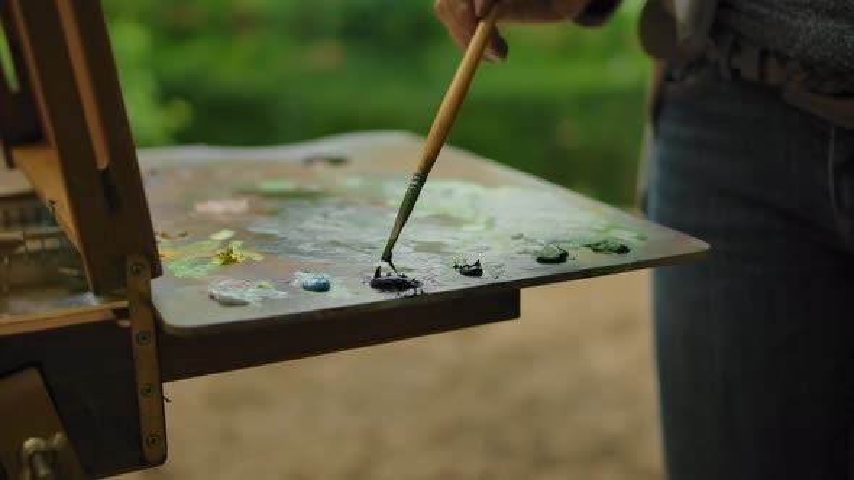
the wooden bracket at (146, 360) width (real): 1.4 cm.
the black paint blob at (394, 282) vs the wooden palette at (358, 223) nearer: The black paint blob.
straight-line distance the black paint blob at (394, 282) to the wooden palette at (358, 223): 16.8 cm.
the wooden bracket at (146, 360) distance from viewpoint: 82.4 cm.
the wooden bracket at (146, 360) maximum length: 12.0 cm.
